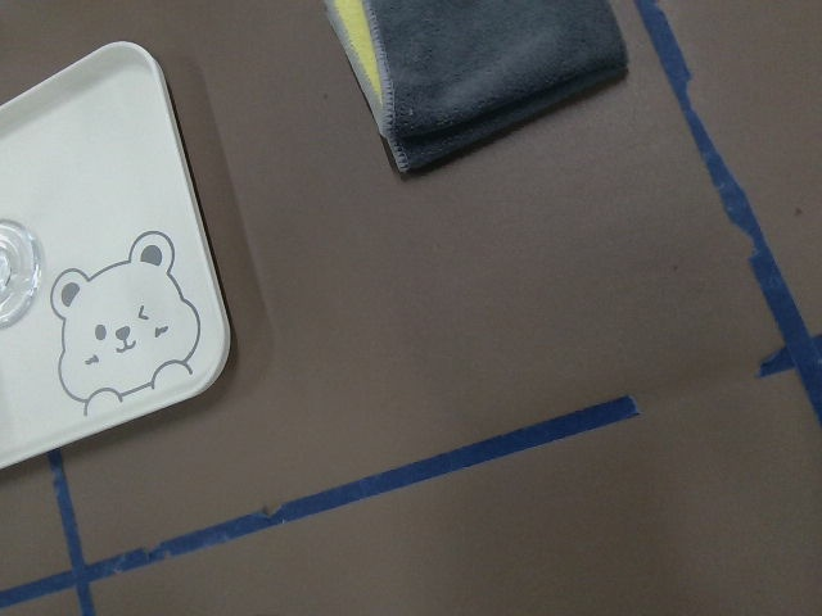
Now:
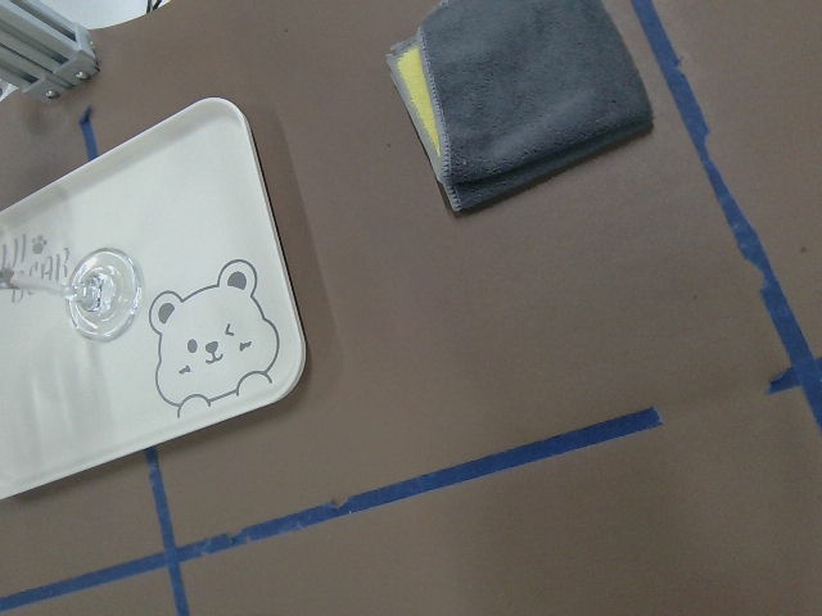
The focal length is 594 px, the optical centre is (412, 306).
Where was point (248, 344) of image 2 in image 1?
[164, 329]
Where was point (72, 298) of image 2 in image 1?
out of view
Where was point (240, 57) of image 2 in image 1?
out of view
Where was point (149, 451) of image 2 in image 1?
[53, 454]
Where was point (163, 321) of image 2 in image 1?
[67, 304]
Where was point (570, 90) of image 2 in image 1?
[533, 28]
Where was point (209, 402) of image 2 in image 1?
[121, 397]
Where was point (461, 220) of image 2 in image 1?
[409, 181]
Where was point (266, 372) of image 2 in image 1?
[186, 362]
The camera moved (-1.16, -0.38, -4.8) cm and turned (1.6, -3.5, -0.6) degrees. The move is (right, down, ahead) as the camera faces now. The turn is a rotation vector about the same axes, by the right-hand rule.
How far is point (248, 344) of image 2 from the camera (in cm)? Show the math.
Same point in image 1: (164, 329)
Lens distortion: small
Corrected for the turn = (164, 329) rotated by (-1.6, 3.5, 0.6) degrees = (205, 343)
Parallax in x = 205 - 248 = -43 px
Pixels from centre = 205 - 412 = -207 px
Depth = (focal length * move right - pixels from centre * move ahead) / parallax = (594 * (-1.16) - (-207) * (-4.8)) / (-43) = (-689.04 - 993.6) / (-43) = -1682.64 / (-43) = 39.1 cm
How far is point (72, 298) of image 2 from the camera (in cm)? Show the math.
Same point in image 1: out of view, so can't triangulate
Estimated depth ≈ 45.7 cm
